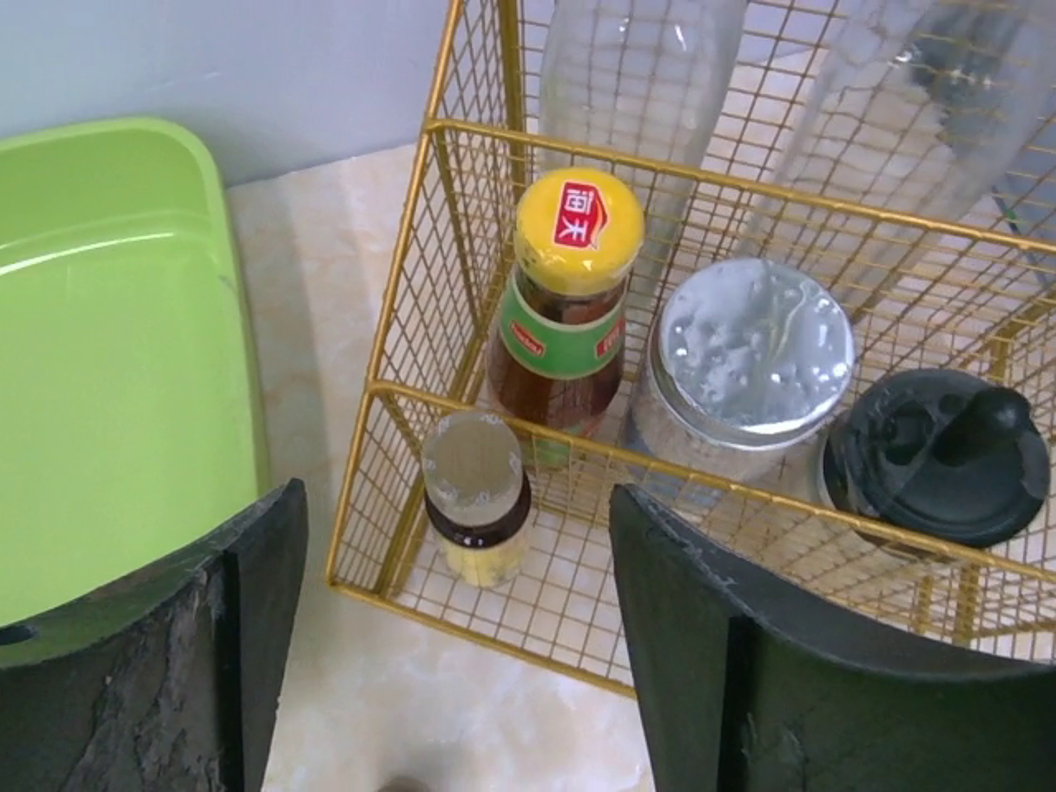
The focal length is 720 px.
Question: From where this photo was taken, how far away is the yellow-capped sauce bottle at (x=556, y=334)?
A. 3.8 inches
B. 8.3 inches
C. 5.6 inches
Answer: B

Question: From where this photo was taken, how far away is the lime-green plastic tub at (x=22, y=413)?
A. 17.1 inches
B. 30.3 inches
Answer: A

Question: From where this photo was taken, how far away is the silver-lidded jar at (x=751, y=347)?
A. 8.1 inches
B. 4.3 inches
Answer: A

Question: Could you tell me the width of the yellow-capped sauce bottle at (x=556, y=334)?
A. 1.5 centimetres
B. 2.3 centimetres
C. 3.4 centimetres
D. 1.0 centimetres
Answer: C

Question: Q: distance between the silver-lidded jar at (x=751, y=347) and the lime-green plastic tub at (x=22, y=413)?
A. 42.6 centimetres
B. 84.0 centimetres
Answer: A

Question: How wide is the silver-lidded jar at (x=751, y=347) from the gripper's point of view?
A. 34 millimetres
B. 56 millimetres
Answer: B

